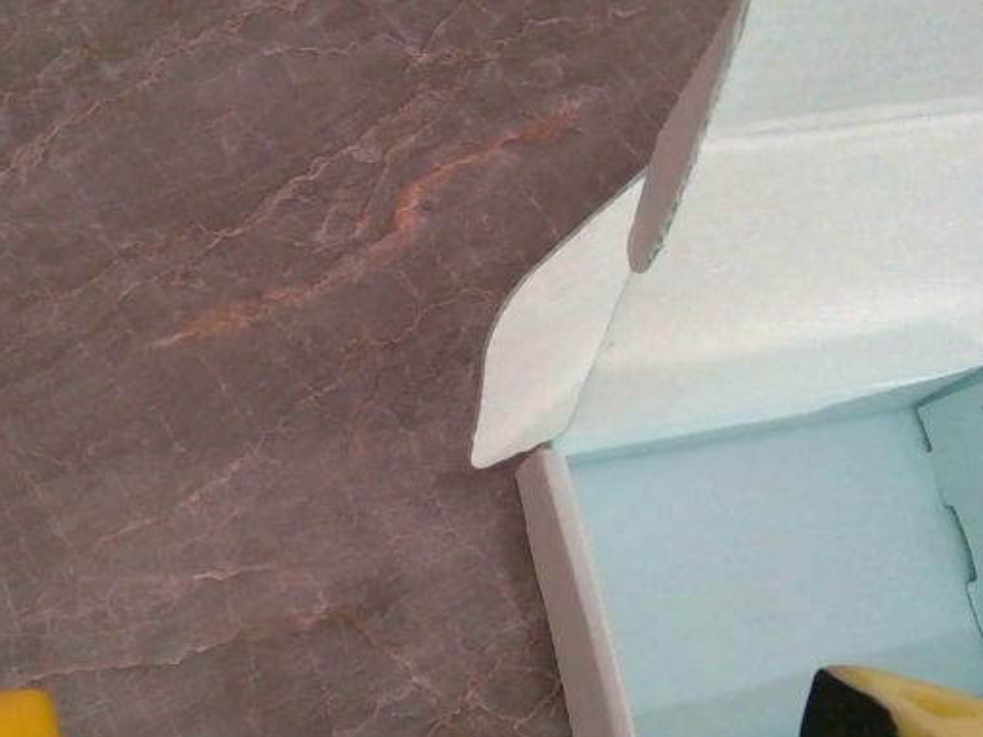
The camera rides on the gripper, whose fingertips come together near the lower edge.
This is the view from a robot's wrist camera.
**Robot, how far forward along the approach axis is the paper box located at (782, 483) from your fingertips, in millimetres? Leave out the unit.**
155

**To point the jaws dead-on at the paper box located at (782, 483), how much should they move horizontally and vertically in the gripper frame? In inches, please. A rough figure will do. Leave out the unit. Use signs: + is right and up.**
(5, -2)

